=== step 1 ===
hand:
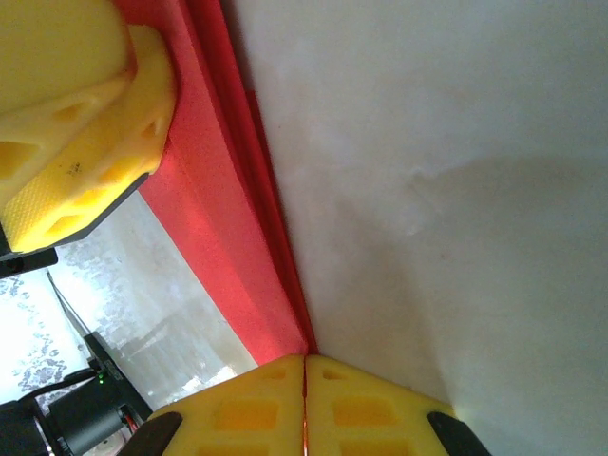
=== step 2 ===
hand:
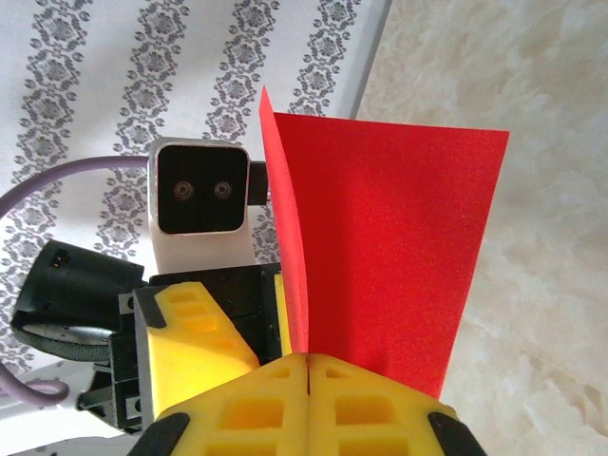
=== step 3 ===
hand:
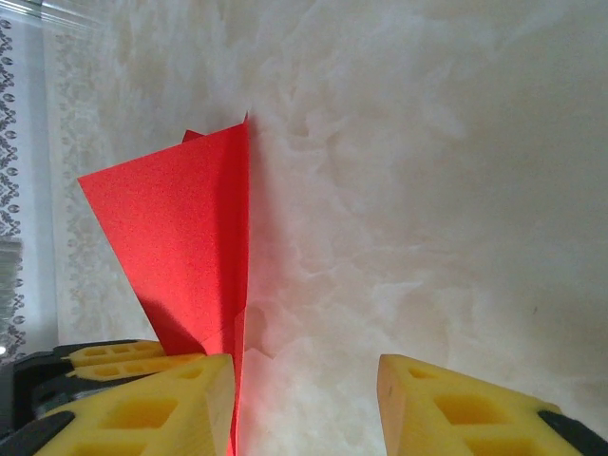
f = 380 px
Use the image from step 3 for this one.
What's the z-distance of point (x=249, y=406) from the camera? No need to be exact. ~21 cm.
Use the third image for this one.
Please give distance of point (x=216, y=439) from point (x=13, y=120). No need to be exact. ~73 cm.
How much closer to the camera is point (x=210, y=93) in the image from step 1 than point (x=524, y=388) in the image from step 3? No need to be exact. 3 cm.
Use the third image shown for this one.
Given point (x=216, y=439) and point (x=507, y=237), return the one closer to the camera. Point (x=216, y=439).
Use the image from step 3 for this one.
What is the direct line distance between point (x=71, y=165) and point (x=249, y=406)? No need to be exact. ~42 cm.
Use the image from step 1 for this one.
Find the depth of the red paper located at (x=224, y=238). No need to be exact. ~10 cm.
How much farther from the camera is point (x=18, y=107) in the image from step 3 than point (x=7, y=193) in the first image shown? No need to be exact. 54 cm.
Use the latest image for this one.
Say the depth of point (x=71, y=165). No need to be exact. ~48 cm.
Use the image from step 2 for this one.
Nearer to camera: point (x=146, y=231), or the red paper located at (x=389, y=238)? The red paper located at (x=389, y=238).
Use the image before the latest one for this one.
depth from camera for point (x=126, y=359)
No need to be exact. ~16 cm.
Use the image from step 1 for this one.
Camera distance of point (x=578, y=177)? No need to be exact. ~4 cm.
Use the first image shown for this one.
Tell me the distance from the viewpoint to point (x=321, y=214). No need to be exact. ~7 cm.
